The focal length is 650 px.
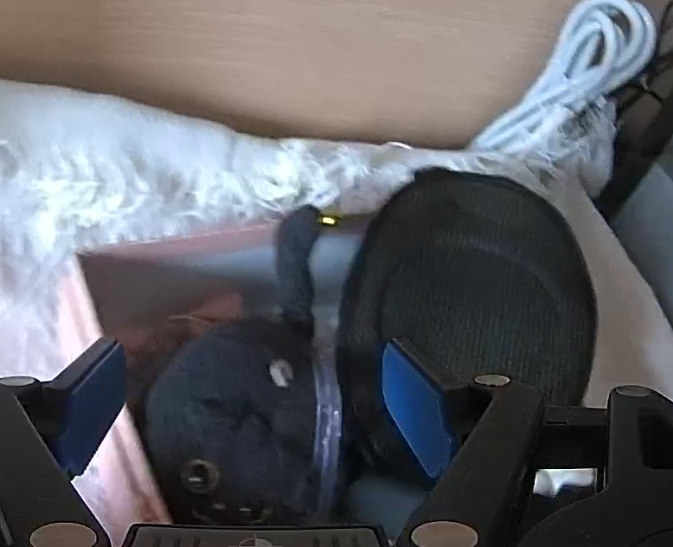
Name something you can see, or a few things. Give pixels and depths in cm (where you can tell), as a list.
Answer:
- pink box (183,283): 27.2 cm
- coiled white cable (588,55)
- black round mesh pouch (477,296)
- black plush toy (241,421): 19.7 cm

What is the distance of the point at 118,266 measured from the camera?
0.244 meters

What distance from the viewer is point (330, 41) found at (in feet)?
1.031

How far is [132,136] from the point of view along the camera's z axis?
0.266 meters

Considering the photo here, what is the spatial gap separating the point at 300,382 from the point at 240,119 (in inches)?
6.87

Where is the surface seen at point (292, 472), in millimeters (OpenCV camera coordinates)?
(-12, 62, 195)

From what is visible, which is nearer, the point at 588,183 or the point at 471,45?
the point at 471,45

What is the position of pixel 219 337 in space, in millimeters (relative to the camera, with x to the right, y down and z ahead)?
(-39, 22, 213)

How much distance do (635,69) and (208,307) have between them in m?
0.273

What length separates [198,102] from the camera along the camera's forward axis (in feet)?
1.022

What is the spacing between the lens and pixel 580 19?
33.4 centimetres

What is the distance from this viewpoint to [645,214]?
0.373 m

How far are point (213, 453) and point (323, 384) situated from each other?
0.042 meters

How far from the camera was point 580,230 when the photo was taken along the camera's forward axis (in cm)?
39.7

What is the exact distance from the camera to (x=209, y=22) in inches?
10.92

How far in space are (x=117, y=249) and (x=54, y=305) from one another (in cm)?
5.2

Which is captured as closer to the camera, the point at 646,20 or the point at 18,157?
the point at 18,157

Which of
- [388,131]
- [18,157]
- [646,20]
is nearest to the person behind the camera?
[18,157]
